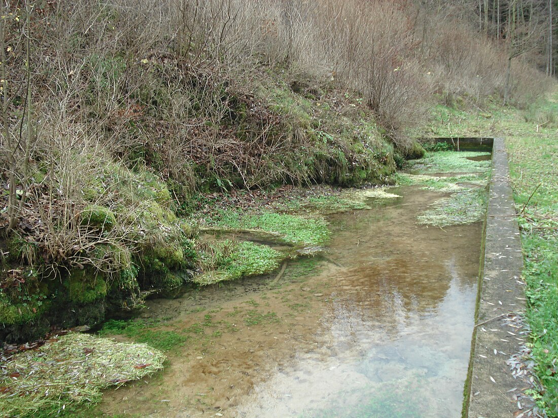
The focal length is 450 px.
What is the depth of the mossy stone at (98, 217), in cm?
473.4
